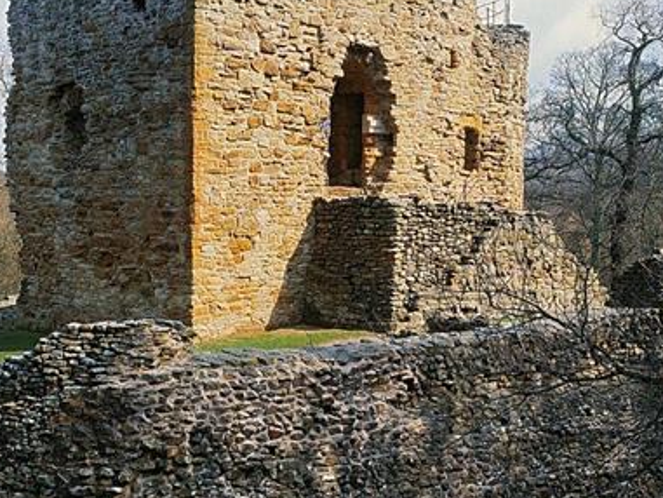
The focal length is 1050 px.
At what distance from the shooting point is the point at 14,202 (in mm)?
14483

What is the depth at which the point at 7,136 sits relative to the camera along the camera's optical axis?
14.6m

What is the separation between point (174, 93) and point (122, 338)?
504 cm

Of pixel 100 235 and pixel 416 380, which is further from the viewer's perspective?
pixel 100 235

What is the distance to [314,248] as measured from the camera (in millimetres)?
13792

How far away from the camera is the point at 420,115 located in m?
15.4

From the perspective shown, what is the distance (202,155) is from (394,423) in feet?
15.6

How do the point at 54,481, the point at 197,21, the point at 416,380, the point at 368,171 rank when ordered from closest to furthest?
the point at 54,481
the point at 416,380
the point at 197,21
the point at 368,171

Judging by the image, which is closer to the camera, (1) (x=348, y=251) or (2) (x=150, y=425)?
(2) (x=150, y=425)

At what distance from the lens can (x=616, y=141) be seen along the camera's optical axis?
30.9 meters

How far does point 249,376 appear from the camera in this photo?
846cm

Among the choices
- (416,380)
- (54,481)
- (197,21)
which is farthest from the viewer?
(197,21)

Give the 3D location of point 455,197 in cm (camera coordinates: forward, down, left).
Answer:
(1613, -78, -185)

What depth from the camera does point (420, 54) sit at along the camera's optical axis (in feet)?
49.9

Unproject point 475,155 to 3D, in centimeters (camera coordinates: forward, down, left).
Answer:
(1677, -146, -224)

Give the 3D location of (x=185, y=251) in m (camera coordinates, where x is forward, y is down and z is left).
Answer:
(12.48, 0.03, 1.76)

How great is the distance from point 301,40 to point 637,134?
1813 cm

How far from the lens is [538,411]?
1030cm

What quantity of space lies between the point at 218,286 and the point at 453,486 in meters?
4.47

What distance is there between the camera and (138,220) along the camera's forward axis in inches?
510

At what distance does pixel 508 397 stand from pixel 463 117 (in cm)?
717

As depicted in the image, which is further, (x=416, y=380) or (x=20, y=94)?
(x=20, y=94)

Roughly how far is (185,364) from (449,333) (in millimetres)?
3045
